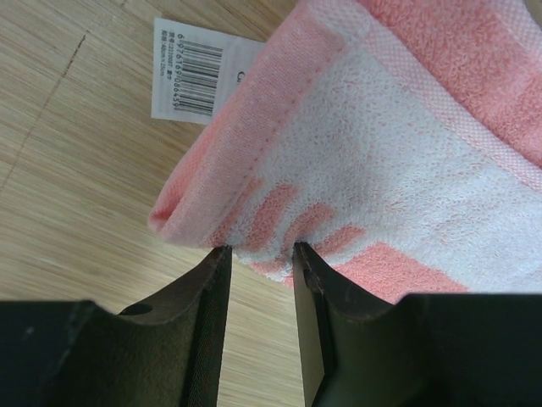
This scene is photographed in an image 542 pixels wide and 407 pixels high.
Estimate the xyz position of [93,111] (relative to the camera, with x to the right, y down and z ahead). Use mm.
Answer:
(-59, -31, 110)

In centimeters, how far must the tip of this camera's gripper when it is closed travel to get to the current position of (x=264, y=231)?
1.3

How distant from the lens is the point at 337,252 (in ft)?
0.477

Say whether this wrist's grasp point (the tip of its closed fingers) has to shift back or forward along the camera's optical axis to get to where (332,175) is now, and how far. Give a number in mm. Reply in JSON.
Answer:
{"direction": "back", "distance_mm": 29}

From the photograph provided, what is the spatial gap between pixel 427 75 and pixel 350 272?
0.089m

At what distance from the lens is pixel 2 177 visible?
12.8 cm

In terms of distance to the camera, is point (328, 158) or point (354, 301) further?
point (328, 158)

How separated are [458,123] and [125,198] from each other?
12.6 centimetres

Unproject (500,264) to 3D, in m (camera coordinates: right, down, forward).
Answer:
(0.104, 0.027, 0.151)

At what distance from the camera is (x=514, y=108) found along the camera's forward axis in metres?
0.104

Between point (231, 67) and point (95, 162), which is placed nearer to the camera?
point (231, 67)

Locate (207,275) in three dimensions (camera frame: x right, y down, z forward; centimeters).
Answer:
(-1.9, 2.1, 9.9)

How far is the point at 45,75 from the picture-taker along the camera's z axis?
102 millimetres

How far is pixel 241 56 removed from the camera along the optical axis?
9.8 centimetres

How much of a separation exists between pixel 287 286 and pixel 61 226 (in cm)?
11.0

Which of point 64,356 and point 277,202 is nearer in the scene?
point 64,356

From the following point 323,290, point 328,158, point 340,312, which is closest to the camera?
point 340,312

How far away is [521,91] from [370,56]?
0.049m

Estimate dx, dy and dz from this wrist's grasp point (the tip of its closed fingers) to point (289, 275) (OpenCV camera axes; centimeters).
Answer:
(1.2, 1.5, 0.8)

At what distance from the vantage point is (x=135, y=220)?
14.3 cm

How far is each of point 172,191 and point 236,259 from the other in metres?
0.050

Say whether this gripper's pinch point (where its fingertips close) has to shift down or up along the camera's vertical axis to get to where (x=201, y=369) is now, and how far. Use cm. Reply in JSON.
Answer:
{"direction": "down", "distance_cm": 1.8}

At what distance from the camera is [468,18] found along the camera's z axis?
89 mm

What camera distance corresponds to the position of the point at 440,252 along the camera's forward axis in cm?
14.5

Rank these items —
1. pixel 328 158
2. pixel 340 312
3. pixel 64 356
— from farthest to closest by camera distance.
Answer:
pixel 328 158 > pixel 340 312 > pixel 64 356

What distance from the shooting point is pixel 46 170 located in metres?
0.126

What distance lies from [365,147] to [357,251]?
5.1cm
